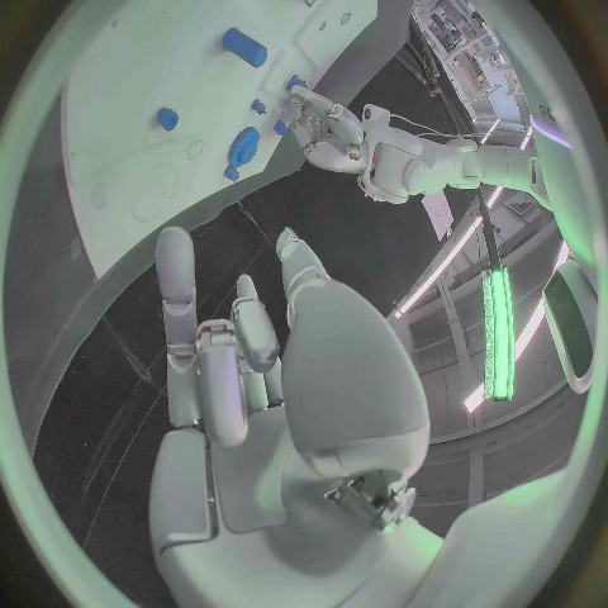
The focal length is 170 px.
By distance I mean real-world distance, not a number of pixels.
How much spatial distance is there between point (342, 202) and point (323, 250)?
263mm

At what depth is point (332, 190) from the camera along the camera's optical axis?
0.906 m

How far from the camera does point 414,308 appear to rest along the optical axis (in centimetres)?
212.6

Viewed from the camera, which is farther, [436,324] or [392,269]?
[436,324]

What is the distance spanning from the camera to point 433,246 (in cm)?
98.4

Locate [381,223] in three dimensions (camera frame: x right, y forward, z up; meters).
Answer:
(0.527, 0.962, 0.406)

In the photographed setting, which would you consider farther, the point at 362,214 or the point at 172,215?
the point at 362,214

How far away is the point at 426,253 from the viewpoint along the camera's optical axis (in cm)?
100.7

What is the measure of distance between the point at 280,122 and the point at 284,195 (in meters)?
0.693

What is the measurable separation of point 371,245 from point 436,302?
1.882 m

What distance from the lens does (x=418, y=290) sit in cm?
193.8

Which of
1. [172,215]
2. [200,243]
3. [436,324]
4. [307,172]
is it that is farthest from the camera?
[436,324]

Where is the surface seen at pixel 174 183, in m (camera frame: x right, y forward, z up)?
(-0.152, 0.155, 0.118)

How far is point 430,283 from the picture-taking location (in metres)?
1.911

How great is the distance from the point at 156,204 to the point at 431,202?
140.1cm

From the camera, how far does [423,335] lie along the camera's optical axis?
2.095m

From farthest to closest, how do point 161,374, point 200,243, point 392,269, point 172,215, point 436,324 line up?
point 436,324, point 392,269, point 200,243, point 161,374, point 172,215

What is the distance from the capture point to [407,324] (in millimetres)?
2129

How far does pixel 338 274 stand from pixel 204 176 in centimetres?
95.4

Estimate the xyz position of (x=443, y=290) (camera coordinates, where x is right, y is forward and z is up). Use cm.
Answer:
(211.4, 195.0, 15.0)

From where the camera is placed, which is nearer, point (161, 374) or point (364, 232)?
point (161, 374)

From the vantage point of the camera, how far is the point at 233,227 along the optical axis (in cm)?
79.9

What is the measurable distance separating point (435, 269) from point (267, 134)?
2.613 m
